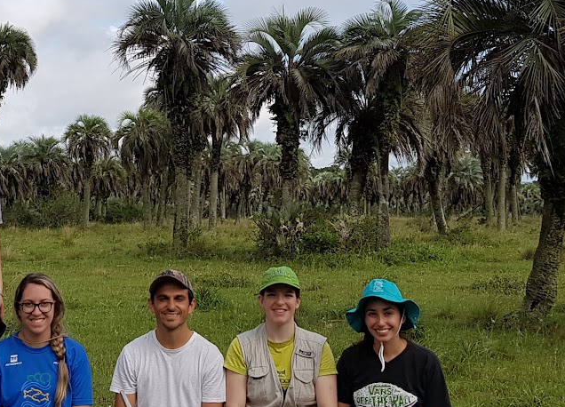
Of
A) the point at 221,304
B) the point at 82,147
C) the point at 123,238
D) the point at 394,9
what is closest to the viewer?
the point at 221,304

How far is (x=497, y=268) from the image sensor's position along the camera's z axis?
19012 mm

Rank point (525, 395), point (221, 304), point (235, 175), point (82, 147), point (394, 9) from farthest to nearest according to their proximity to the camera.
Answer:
point (235, 175) → point (82, 147) → point (394, 9) → point (221, 304) → point (525, 395)

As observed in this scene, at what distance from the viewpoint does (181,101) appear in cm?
2642

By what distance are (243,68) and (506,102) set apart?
15483mm

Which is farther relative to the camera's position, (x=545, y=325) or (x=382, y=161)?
(x=382, y=161)

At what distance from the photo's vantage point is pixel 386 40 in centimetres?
2487

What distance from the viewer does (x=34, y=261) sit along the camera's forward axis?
20357 millimetres

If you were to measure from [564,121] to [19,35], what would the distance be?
25.7 meters

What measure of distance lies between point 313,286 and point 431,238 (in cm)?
1363

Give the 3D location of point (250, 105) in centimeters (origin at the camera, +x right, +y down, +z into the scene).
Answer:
(-107, -307, 2519)

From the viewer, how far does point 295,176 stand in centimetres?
2631

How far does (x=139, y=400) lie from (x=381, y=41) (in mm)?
22264

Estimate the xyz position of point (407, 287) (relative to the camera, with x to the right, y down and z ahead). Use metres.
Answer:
(2.39, 1.64, 15.49)

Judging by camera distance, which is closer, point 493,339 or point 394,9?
point 493,339

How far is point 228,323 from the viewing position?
10.6 m

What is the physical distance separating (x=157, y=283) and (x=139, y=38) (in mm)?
22784

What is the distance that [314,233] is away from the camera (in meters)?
21.4

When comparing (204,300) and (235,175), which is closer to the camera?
(204,300)

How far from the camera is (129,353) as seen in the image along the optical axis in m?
3.75

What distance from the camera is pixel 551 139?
1100 cm

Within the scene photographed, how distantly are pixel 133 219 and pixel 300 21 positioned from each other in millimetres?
35429

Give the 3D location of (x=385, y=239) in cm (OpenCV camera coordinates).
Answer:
(305, 112, 2421)
